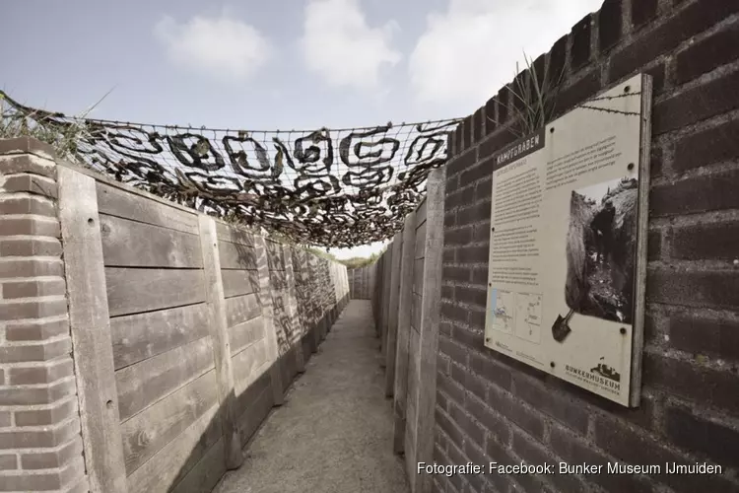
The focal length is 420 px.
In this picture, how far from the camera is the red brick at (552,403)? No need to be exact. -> About 84 cm.
